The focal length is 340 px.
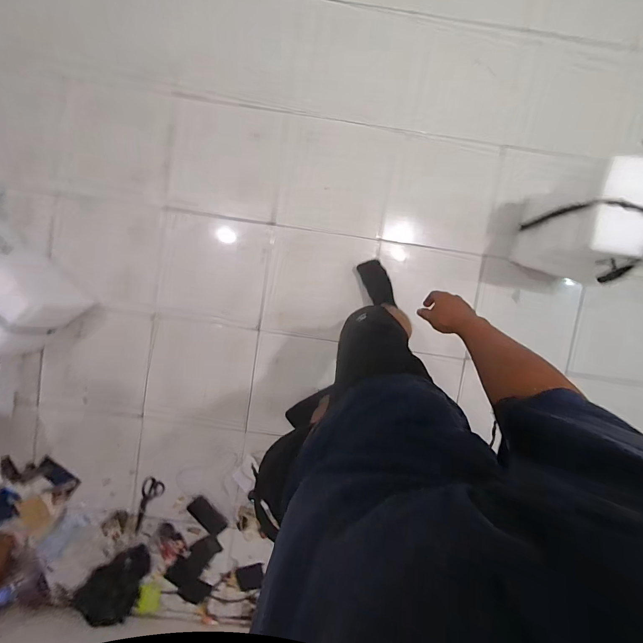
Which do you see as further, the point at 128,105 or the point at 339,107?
the point at 339,107

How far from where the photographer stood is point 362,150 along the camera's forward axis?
1.200 m

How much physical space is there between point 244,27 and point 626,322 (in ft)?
5.973

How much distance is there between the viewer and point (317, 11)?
1.170 meters

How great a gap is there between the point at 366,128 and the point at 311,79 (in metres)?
0.329

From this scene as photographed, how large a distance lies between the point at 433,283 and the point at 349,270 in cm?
33.4

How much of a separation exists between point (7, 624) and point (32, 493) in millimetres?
397

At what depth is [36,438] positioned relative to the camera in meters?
1.244

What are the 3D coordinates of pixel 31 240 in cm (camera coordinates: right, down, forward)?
(-103.2, -28.6, 116.8)

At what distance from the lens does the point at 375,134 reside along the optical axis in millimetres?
1180

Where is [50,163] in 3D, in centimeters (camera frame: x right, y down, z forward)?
(-96.0, -55.6, 115.9)

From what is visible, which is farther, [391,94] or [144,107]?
[391,94]

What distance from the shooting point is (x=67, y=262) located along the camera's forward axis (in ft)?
3.899

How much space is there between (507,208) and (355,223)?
0.562m

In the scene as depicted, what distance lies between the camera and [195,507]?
50.17 inches

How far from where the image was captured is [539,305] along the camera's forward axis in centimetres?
128.7

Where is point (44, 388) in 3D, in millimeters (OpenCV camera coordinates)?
(-1045, 254, 1249)

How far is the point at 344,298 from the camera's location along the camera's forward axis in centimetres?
130.5

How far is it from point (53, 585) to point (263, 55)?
207.7cm

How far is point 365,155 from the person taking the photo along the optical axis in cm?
120.5
